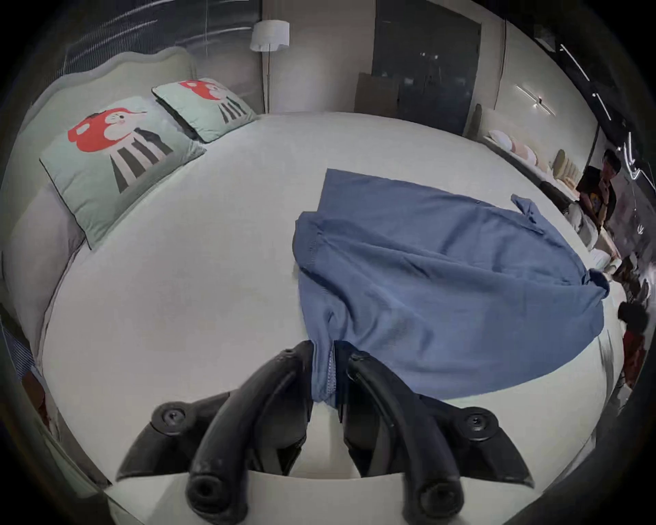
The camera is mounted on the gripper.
(1) Depth to the spot at pixel (170,183), please.
Solution: 0.321 m
(2) how far away is the spot at pixel (383,352) from the camera in this shot
Solution: 0.133 m
(3) The spot at pixel (170,183) is how far from the spot at pixel (383,352)?
Solution: 0.506 m
(4) How far away does the spot at pixel (355,279) sit from the point where this was shot?
Solution: 0.169 m
(5) the camera and the spot at pixel (235,201) less than 0.1 m apart? Yes or no?
Solution: no
(6) Tell me if the spot at pixel (353,270) is farther away than the spot at pixel (375,324). Yes or no?
Solution: yes
(7) Along the viewing direction, how far away is the spot at pixel (445,309)?
Solution: 0.155 m
